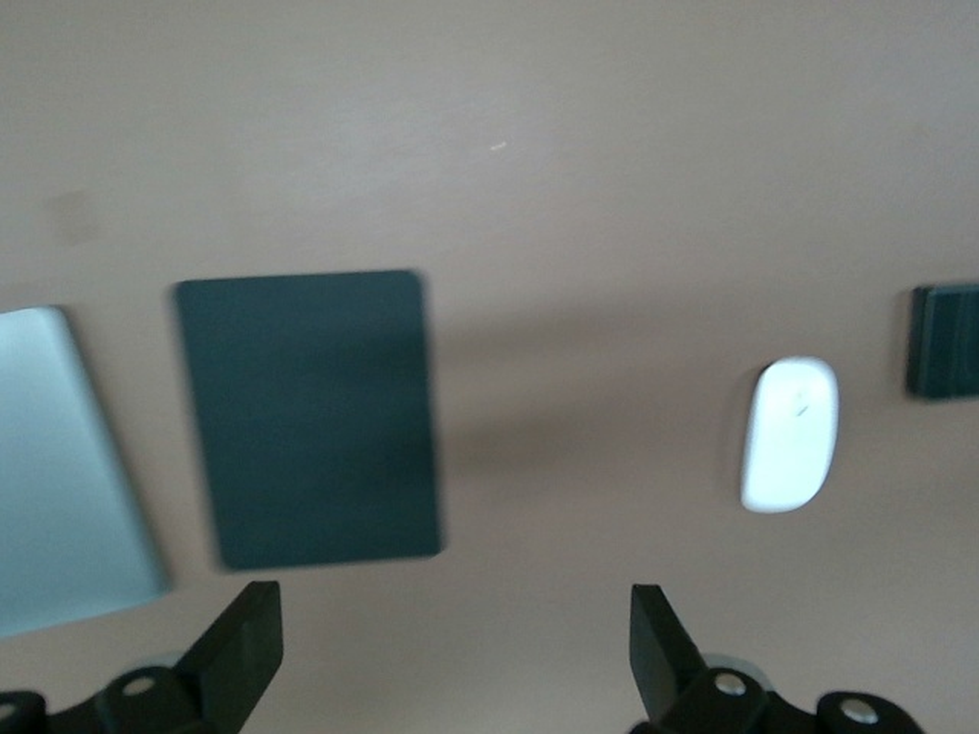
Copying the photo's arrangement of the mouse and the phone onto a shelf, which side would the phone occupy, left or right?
right
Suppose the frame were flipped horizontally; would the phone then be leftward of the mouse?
yes
